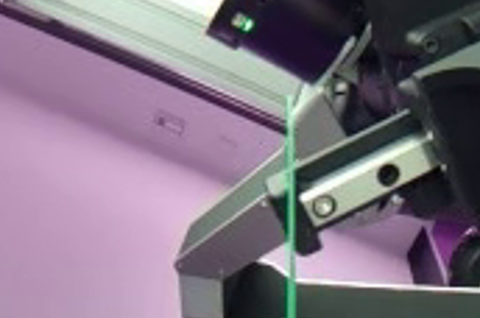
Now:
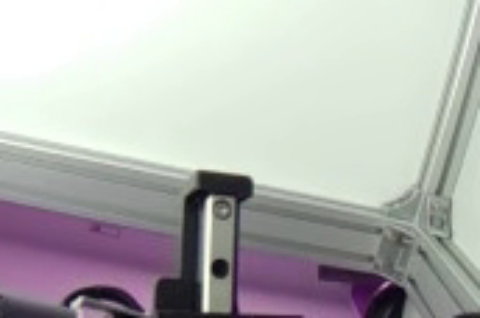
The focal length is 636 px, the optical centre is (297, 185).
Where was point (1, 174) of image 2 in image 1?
[130, 20]
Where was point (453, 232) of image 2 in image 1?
out of view
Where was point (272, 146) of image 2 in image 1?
hidden
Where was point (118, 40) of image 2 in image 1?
out of view
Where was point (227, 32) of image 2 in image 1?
out of view
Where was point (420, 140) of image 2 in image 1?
out of view
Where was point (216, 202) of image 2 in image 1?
moved
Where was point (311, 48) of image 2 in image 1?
out of view
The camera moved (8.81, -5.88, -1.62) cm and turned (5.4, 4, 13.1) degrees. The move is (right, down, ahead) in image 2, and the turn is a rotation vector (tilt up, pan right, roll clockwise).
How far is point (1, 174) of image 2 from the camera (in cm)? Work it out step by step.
Same point in image 1: (130, 20)
Lens distortion: too large to triangulate
Depth ≈ 73.0 cm
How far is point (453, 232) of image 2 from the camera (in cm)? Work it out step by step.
Same point in image 1: out of view, so can't triangulate
Depth ≈ 77.7 cm
